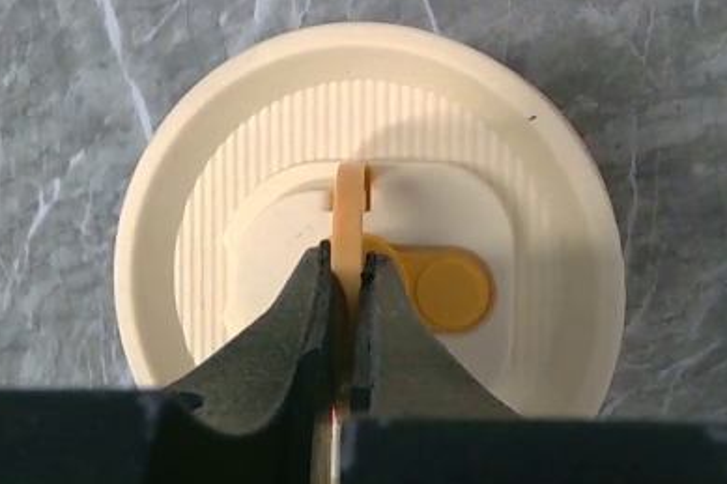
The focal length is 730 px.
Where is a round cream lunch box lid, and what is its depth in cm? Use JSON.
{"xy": [477, 165], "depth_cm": 15.8}
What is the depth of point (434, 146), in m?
0.16
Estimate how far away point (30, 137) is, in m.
0.28
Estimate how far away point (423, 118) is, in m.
0.16
